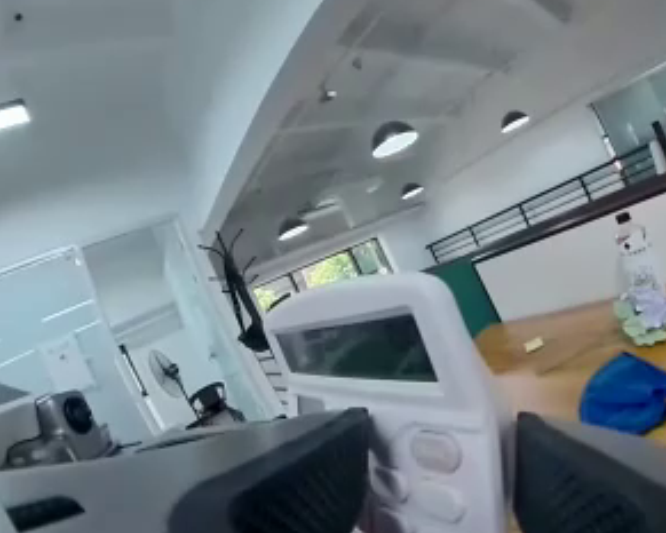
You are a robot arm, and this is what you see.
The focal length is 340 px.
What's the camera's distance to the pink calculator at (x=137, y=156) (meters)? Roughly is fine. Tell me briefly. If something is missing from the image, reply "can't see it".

can't see it

